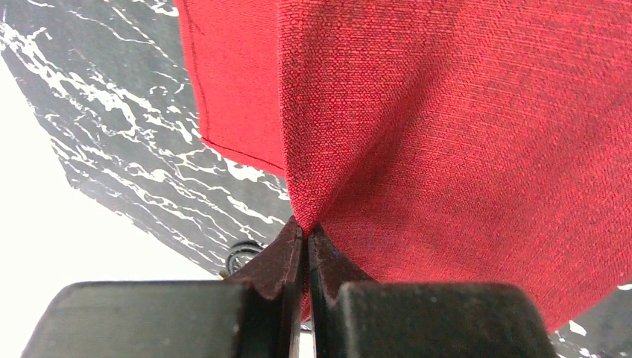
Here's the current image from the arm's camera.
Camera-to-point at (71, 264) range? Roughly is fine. 48 cm
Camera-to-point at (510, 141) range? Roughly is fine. 14 cm
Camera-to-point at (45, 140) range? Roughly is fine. 48 cm
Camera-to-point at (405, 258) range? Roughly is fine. 18 cm
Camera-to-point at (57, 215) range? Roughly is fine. 53 cm
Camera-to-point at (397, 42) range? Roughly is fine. 12 cm
